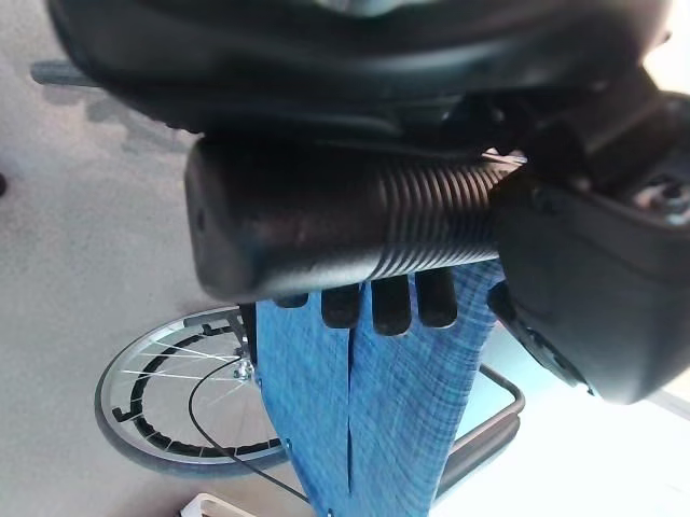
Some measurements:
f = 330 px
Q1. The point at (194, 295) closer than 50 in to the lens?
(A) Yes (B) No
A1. (A)

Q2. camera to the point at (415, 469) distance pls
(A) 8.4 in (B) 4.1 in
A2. (A)

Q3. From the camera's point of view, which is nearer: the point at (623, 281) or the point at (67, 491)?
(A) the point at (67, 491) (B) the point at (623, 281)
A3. (B)

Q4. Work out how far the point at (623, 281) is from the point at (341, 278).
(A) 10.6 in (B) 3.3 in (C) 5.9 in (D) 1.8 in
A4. (D)

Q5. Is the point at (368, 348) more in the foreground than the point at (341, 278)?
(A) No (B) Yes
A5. (A)

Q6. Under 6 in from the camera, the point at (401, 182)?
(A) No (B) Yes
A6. (B)

